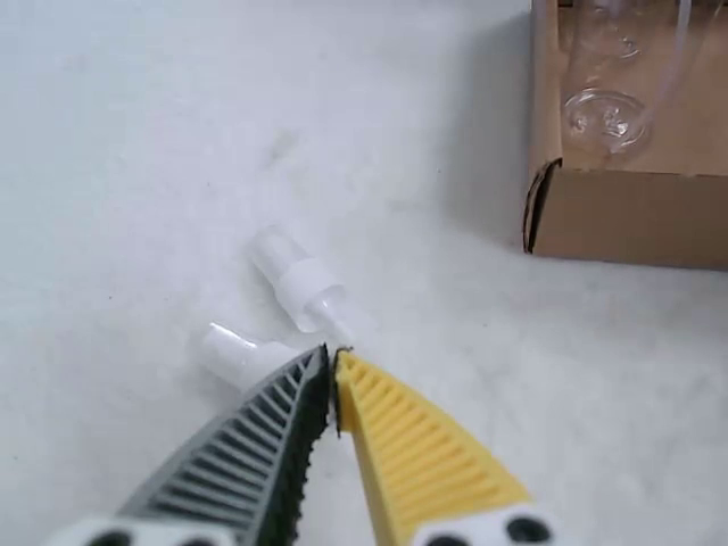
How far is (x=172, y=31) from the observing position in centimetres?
31.3

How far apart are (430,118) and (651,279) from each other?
119mm

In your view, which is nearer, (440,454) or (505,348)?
(440,454)

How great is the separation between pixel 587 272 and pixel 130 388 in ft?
0.58

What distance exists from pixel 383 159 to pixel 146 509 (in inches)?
7.21

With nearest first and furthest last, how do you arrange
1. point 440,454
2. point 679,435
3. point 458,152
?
point 440,454, point 679,435, point 458,152

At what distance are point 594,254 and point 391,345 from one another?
0.08 m

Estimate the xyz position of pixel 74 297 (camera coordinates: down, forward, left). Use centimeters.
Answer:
(1.0, 22.0, 12.5)

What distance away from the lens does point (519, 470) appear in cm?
16.0

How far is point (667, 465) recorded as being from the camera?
0.508 feet

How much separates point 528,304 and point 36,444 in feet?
0.61

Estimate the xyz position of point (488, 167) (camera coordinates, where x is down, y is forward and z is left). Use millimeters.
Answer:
(-46, 223, -53)

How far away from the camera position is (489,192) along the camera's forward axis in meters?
0.22

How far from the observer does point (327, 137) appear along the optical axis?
0.25 m

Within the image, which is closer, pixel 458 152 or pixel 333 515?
pixel 333 515

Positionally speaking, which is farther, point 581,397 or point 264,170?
point 264,170

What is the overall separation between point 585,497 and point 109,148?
10.33 inches

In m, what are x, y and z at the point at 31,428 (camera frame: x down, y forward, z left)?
(0.058, 0.191, 0.125)

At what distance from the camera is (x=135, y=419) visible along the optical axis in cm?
18.7

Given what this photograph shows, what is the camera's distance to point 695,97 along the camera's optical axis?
225 mm

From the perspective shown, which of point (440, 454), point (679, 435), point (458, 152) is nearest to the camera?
point (440, 454)

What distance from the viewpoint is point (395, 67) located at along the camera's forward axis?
265 millimetres

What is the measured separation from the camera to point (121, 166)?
0.26 m
